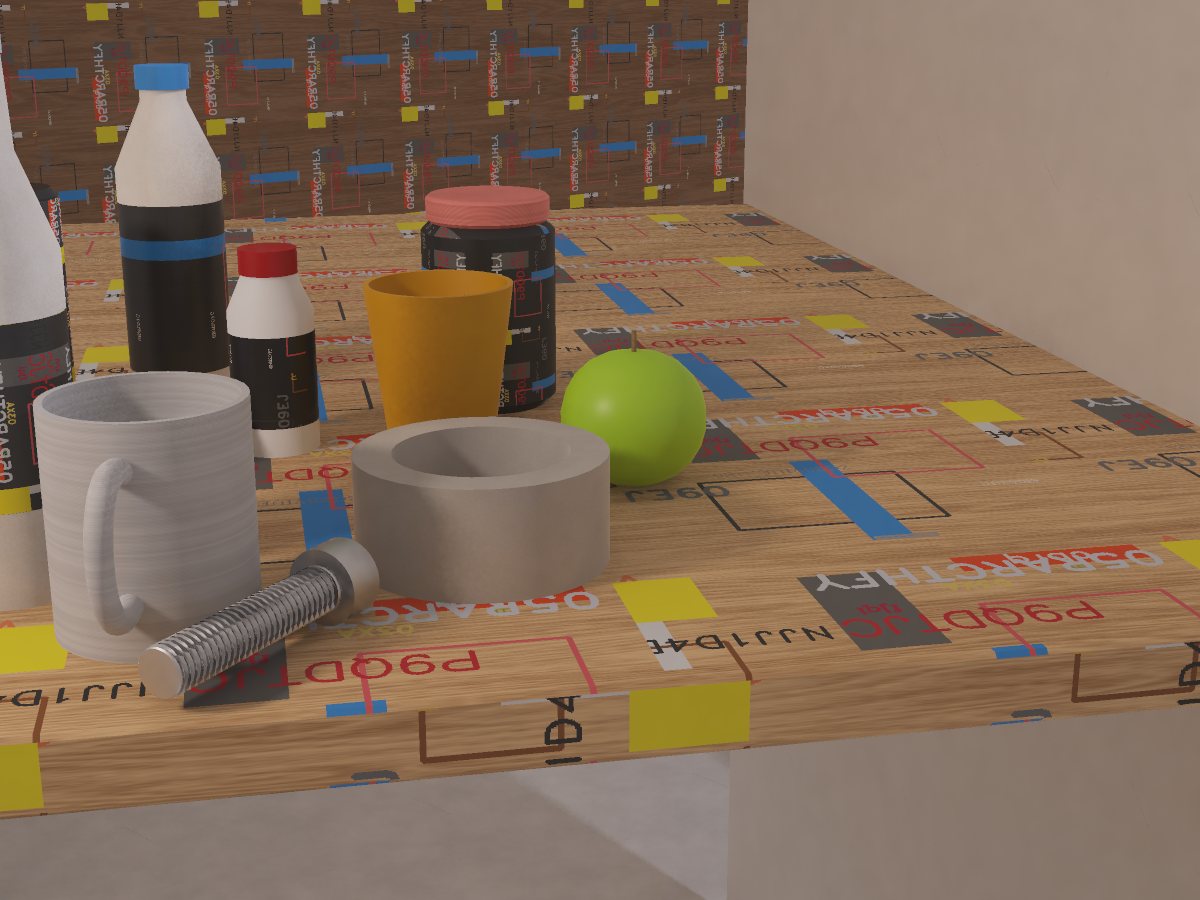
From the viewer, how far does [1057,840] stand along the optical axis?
1.137 m

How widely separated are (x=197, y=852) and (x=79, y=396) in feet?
5.359

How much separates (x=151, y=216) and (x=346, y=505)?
258 millimetres

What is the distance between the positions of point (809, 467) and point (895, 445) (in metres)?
0.064

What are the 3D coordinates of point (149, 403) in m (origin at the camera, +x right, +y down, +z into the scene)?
(-0.178, -0.018, 0.674)

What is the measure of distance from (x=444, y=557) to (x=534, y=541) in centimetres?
3.6

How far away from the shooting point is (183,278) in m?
0.970

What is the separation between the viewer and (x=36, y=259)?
2.131 feet

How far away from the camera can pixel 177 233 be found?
37.88 inches

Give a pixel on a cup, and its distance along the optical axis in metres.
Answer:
(438, 342), 0.839 metres

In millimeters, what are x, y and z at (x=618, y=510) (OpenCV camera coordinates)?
(9, 28, 795)

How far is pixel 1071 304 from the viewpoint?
107.4 centimetres

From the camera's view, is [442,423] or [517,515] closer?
[517,515]

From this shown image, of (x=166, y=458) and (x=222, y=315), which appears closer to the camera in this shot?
(x=166, y=458)

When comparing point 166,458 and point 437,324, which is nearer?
point 166,458

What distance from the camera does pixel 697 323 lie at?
1193mm

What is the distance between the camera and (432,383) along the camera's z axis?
0.848 m

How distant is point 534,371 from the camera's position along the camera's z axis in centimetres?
95.7
